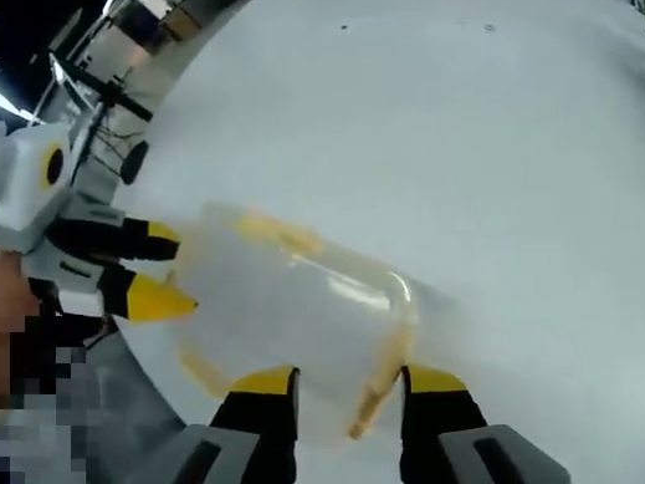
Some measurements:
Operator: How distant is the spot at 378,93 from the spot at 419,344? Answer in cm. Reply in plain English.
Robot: Going straight from the spot at 419,344 to the spot at 378,93 covers 23.7 centimeters.
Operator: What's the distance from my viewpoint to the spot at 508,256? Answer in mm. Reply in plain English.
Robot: The distance between the lens and the spot at 508,256 is 154 millimeters.
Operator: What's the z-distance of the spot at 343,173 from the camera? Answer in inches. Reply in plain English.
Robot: The estimated depth of the spot at 343,173 from the camera is 8.9 inches.
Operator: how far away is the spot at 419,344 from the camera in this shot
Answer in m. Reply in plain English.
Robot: The spot at 419,344 lies at roughly 0.168 meters from the camera.
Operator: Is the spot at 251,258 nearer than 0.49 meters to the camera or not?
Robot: Yes.
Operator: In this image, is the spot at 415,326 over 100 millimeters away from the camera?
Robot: Yes.
